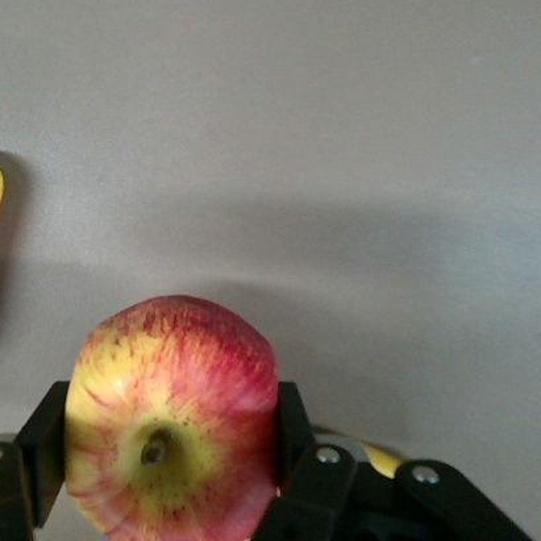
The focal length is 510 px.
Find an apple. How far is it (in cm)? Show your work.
Pixel: (170, 438)
Endpoints: (66, 417), (274, 417)
Size in pixels = 274 − 66 = 208 px
Actual size ≈ 5.7 cm
Depth = focal length × actual size / size in pixels = 510 × 5.7 / 208 = 14.0 cm
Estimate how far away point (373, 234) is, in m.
0.250
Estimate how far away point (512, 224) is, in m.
0.251
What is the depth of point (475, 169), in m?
0.250
